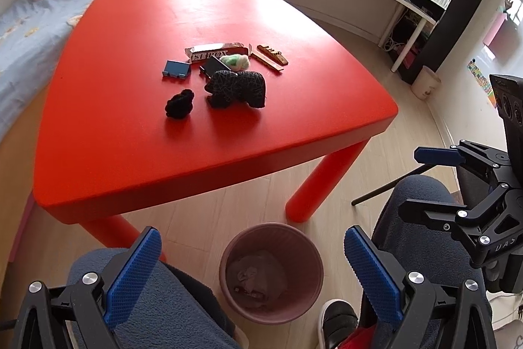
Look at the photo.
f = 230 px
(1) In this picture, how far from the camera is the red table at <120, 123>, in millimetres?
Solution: 203 mm.
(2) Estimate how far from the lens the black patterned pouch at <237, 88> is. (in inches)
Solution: 8.7 in.
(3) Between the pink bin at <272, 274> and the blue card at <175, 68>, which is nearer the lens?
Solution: The blue card.
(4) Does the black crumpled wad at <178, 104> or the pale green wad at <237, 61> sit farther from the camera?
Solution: The pale green wad.
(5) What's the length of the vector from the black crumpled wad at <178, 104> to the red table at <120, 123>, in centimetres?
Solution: 6.6 cm.
